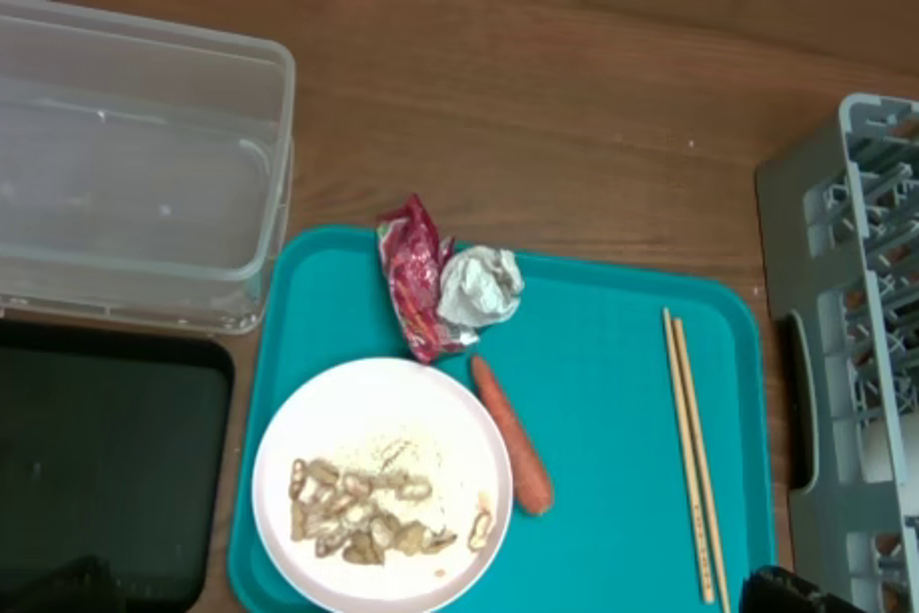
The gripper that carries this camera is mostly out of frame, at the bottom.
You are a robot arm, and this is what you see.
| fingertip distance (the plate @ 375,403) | 40 cm. |
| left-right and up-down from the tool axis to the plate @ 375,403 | Left by 4 cm, down by 17 cm. |
